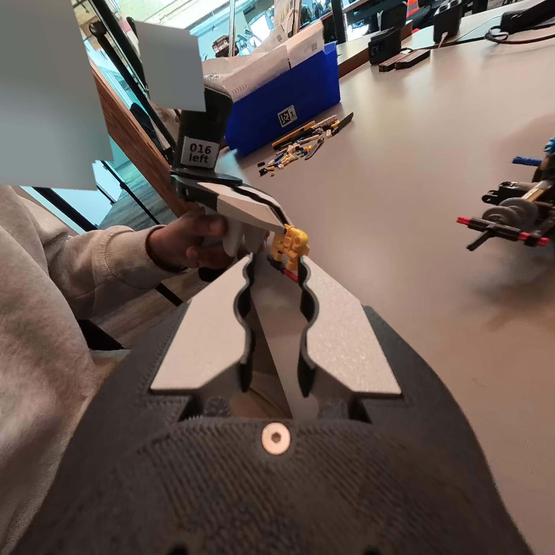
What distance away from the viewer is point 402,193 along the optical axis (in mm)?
245

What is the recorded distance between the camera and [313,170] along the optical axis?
14.44 inches

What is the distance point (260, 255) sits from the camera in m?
0.275

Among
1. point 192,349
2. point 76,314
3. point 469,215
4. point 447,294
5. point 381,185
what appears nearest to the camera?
point 192,349

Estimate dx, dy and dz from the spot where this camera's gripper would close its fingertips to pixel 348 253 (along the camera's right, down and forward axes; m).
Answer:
(0.066, -0.008, 0.066)

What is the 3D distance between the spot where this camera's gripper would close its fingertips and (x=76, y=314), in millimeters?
343

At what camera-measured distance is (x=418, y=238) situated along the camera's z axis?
19.7 cm

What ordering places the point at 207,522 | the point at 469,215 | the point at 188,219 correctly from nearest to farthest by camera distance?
the point at 207,522 → the point at 469,215 → the point at 188,219

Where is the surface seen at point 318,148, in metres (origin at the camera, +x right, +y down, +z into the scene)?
(0.072, -0.228, 0.413)

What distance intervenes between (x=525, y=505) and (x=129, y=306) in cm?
210.7

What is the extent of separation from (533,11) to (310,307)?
2.209ft

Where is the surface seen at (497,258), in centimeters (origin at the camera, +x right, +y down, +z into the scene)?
(15.0, -1.3, 15.9)

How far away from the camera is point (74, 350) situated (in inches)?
8.70

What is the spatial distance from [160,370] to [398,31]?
0.872m

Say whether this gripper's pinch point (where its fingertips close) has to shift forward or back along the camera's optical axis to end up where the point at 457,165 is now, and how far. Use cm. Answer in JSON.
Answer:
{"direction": "forward", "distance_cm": 8.5}

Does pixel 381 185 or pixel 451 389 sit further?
pixel 381 185

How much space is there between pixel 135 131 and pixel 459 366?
204.2 centimetres

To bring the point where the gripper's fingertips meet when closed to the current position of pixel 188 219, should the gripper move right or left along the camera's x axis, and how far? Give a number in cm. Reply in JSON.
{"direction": "left", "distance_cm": 9.4}

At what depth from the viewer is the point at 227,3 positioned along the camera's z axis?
4.467 meters

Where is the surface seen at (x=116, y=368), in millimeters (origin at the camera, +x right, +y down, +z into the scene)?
(-47, 27, 68)

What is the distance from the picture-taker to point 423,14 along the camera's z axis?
2.125 metres

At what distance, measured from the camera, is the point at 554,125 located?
0.220 m

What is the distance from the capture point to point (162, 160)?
5.730 feet

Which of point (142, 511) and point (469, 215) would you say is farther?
point (469, 215)

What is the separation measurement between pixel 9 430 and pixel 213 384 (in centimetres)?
19.7

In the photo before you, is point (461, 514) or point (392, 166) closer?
point (461, 514)

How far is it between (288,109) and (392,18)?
1.272ft
